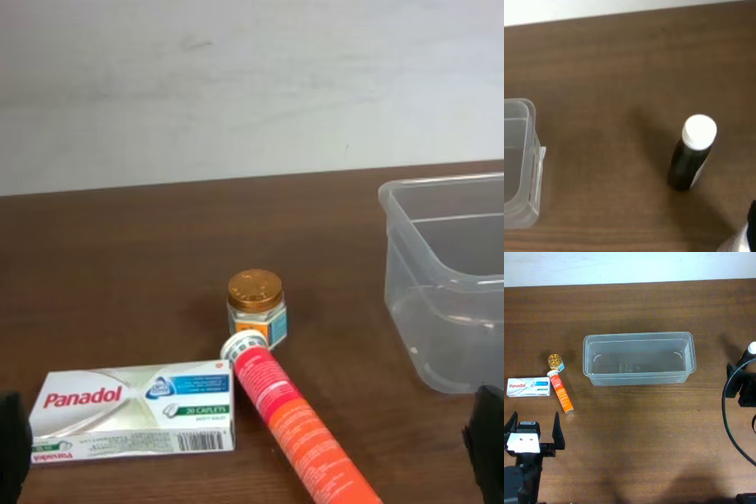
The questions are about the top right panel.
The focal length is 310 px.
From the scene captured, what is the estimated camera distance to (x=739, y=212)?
14.99 inches

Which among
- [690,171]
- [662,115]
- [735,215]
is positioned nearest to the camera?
[690,171]

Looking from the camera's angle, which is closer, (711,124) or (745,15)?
(711,124)

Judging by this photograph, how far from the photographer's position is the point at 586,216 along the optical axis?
1.219 feet

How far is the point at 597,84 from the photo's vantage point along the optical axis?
1.590ft

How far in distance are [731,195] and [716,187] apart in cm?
1.8

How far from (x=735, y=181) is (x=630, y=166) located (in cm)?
12.8

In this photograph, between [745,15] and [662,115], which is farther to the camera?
[745,15]

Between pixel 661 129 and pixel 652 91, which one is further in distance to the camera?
pixel 652 91

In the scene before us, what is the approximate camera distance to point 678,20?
1.865 ft

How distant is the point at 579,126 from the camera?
0.442 metres

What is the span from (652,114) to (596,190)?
0.138m

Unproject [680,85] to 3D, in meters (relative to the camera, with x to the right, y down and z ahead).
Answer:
(0.073, -0.062, 0.484)

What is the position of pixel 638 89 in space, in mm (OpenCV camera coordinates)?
(11, -57, 479)

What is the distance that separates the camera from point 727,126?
0.445m

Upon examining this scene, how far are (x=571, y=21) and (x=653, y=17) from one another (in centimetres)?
15.4

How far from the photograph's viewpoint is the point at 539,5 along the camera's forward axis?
548 mm

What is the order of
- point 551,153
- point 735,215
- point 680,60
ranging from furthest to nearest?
point 680,60 > point 551,153 > point 735,215

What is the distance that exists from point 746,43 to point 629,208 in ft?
1.118

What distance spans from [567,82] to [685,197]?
0.248 m

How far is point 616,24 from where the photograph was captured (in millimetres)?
565

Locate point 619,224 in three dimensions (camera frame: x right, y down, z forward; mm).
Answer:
(-14, 115, 368)

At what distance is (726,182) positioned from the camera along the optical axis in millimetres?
400
